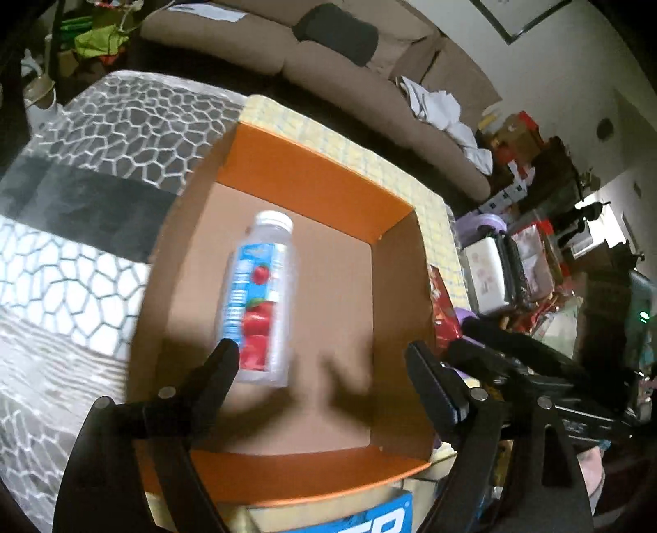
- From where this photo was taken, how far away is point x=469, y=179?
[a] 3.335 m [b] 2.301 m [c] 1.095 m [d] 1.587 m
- c
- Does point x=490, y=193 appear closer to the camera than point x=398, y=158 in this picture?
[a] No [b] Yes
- a
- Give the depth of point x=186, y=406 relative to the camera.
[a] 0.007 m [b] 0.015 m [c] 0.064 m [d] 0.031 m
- c
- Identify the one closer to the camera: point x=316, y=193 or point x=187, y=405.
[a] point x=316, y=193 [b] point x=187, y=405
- b
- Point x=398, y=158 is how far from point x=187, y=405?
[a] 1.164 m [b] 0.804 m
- a
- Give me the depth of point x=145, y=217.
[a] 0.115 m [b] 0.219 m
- b
